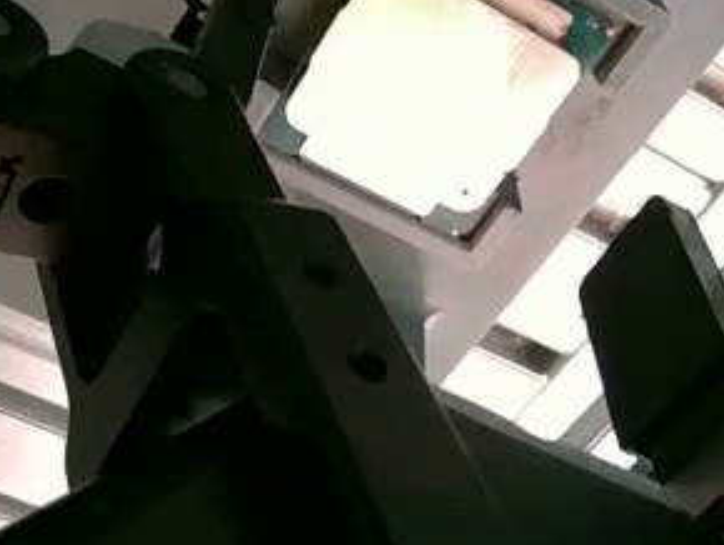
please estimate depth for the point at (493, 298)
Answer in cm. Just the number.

22.5

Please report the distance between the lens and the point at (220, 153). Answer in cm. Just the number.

10.2

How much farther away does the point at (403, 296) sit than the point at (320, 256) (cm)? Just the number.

13.3

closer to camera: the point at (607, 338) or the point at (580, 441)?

point at (607, 338)

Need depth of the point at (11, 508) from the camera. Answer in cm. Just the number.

28.2

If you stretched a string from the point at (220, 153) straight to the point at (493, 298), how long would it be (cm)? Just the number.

13.1

